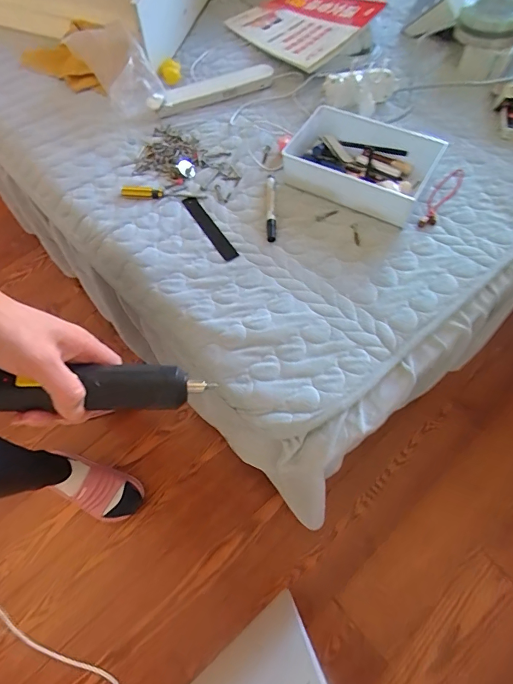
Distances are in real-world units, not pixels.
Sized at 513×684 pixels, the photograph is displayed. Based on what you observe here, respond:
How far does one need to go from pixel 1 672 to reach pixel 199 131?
110.8cm

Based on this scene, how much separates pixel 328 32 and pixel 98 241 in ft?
2.04

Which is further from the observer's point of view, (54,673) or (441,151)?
(54,673)

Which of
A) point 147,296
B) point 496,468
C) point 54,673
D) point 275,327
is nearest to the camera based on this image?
point 275,327

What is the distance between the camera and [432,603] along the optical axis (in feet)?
2.72

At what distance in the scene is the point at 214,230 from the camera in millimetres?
661

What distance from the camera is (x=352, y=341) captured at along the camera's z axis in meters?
0.55

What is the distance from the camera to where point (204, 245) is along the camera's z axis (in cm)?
64.2

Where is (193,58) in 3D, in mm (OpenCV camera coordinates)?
(-128, -574, 842)

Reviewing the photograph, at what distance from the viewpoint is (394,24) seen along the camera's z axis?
91.6 centimetres

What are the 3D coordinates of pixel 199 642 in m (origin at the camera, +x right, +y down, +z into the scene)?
(-0.111, 0.590, 0.818)

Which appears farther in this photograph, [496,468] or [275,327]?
[496,468]

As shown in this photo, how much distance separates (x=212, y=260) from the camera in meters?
0.63

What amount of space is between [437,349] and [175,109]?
64.6 centimetres

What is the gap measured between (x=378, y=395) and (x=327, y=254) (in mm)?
226

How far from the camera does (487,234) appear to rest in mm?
637

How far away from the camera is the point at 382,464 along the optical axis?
93.8cm

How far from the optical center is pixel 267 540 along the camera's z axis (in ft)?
2.90

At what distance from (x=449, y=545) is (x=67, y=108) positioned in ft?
3.81

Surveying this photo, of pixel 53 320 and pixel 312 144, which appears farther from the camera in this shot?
pixel 312 144

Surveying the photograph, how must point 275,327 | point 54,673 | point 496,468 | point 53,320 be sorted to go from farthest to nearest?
point 496,468, point 54,673, point 275,327, point 53,320

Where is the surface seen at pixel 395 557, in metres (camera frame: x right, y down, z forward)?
(0.289, 0.448, 0.864)

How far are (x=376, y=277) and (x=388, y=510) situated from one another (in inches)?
22.20
